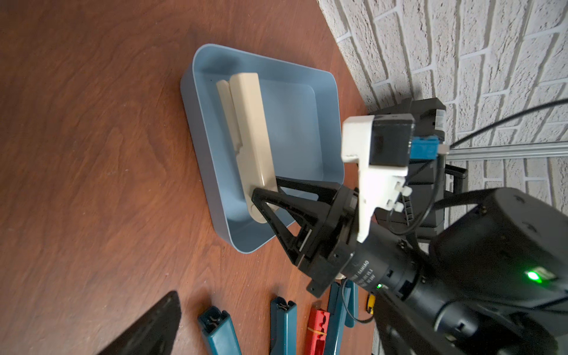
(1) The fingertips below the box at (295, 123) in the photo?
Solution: yes
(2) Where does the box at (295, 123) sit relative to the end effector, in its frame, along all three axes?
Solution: right: 0.025m; up: 0.020m; forward: 0.274m
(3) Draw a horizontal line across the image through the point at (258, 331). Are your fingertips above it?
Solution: yes
